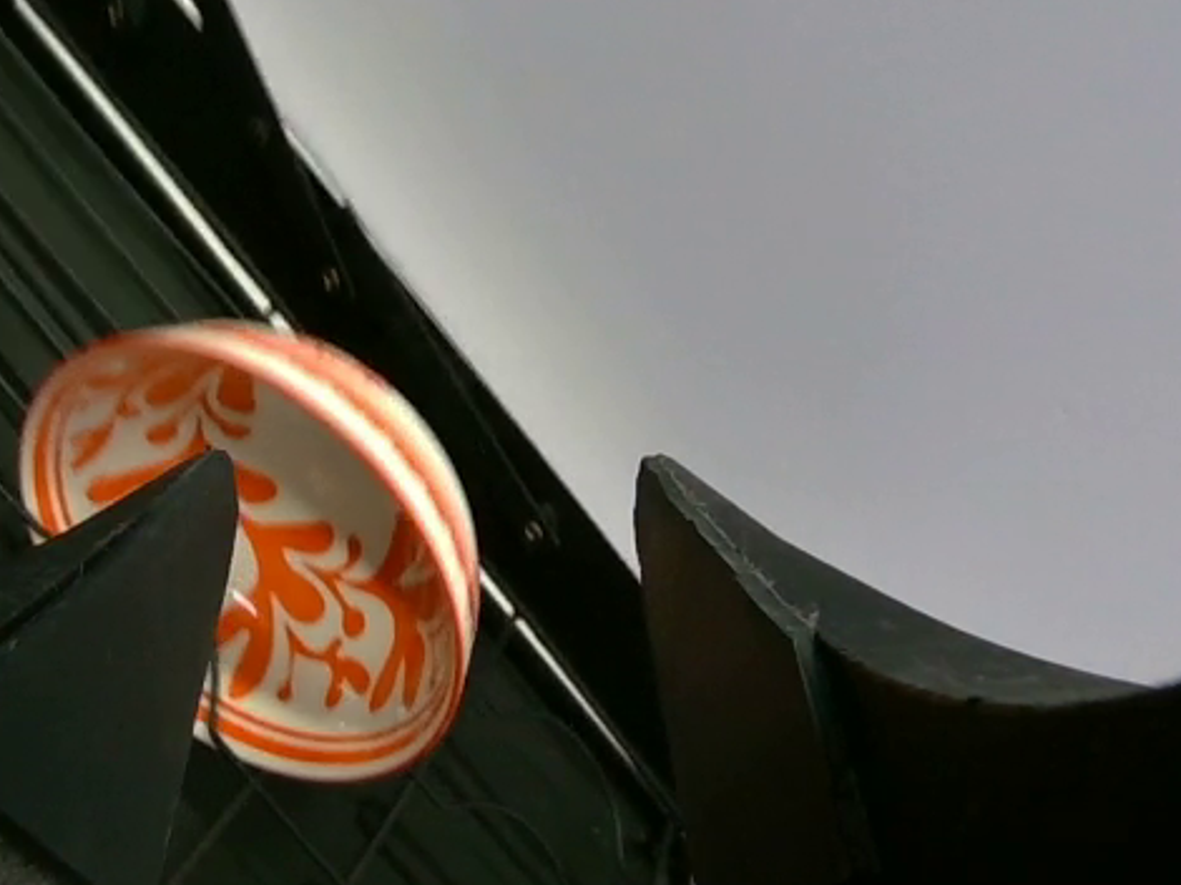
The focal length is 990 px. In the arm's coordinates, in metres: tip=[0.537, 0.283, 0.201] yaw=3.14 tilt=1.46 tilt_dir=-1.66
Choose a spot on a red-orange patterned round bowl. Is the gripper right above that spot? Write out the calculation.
Red-orange patterned round bowl: at (348, 624)
Going straight down, the gripper lands at: (74, 675)
Gap right in the image ~ 0.052 m
Gap up in the image ~ 0.011 m
Image right, in the arm's axes = (cos(yaw), sin(yaw)) = (cos(3.14), sin(3.14)) = (-1.000, 0.002)
Image up, in the arm's axes = (-sin(yaw), cos(yaw)) = (-0.002, -1.000)
Move = gap right * image right + gap up * image up = 0.052 * (-1.000, 0.002) + 0.011 * (-0.002, -1.000) = (-0.052, -0.011) m
New position = tip + move = (0.537, 0.283) + (-0.052, -0.011) = (0.485, 0.272) m
Length of the move = sqrt((-0.052)**2 + (-0.011)**2) = 0.053 m
Lined up (within 0.02 m)? 0.053 >= 0.02, so no
